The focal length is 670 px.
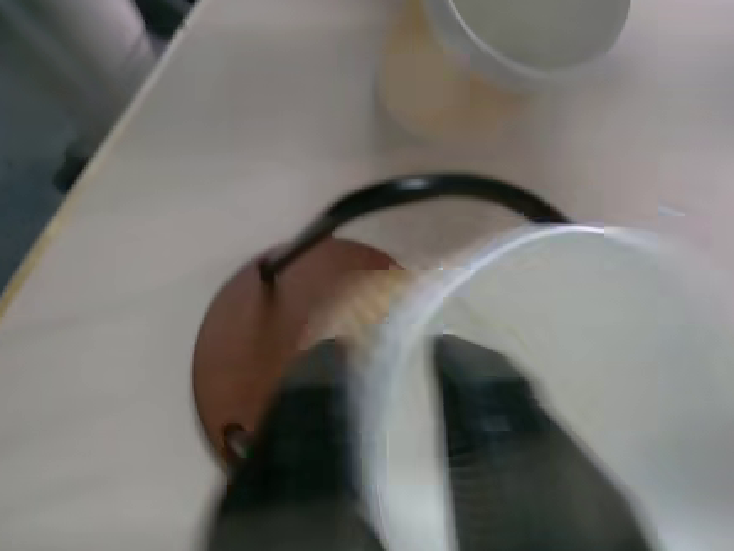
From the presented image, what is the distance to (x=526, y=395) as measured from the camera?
0.08 metres

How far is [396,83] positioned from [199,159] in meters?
0.09

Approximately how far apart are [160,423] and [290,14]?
181 mm

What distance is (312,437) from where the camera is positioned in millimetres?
71

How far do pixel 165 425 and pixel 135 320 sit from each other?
0.04 metres

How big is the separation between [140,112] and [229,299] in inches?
3.33

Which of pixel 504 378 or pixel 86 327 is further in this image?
pixel 86 327

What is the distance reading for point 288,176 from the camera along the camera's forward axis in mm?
276

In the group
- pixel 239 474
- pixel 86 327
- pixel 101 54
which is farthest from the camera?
pixel 101 54

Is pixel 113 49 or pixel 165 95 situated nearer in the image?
pixel 165 95

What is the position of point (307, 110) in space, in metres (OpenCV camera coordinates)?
(-0.026, -0.070, 0.284)

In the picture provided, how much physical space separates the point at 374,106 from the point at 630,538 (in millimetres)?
252

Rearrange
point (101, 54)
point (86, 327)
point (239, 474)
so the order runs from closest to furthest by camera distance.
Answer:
1. point (239, 474)
2. point (86, 327)
3. point (101, 54)

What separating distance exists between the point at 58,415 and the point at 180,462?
0.05 meters

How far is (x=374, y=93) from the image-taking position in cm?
29.5

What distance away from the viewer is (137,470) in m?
0.24

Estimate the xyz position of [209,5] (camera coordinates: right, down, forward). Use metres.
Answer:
(-0.067, -0.114, 0.279)

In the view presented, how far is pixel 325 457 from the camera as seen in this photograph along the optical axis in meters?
0.07

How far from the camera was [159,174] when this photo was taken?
0.856 feet

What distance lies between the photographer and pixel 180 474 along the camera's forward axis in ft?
0.80

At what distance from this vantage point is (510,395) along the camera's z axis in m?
0.08

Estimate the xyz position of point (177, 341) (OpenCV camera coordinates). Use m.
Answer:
(-0.073, 0.025, 0.251)
